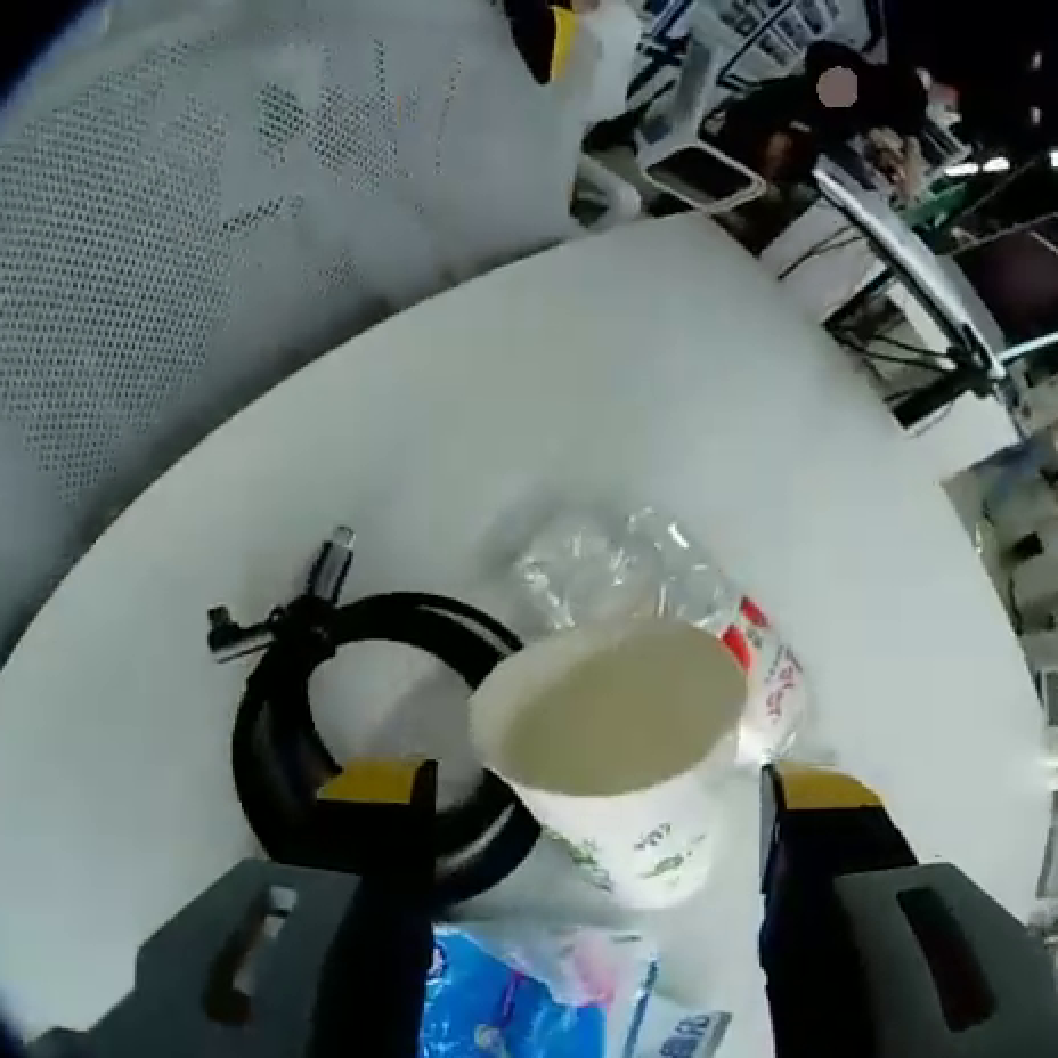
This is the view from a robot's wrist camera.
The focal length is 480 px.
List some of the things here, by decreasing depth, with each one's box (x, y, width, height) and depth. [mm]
1. computer monitor: [812, 157, 194, 222], 302 mm
2. coiled black cable: [233, 593, 307, 312], 116 mm

